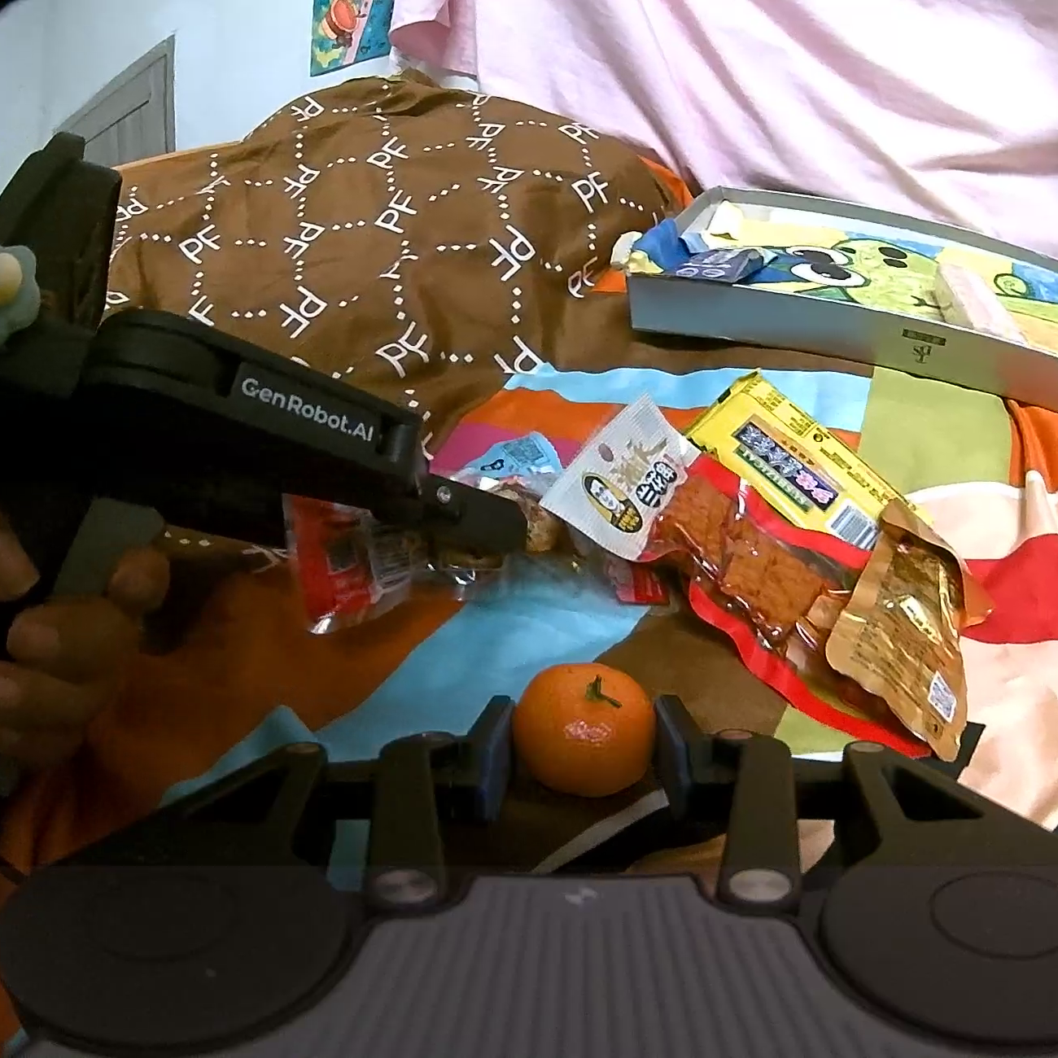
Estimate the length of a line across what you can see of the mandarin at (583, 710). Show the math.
True size ~ 2.9 cm
Opposite edges: (583, 663), (583, 796)
Size in pixels = 796 - 663 = 133 px
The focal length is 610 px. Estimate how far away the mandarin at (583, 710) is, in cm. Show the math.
Distance = focal length * true size / size in pixels = 610 * 2.9 / 133 = 13.3 cm
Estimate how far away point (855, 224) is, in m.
0.426
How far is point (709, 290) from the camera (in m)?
0.296
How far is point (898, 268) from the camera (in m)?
0.387
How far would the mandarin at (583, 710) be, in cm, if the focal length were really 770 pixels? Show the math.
Distance = focal length * true size / size in pixels = 770 * 2.9 / 133 = 16.8 cm
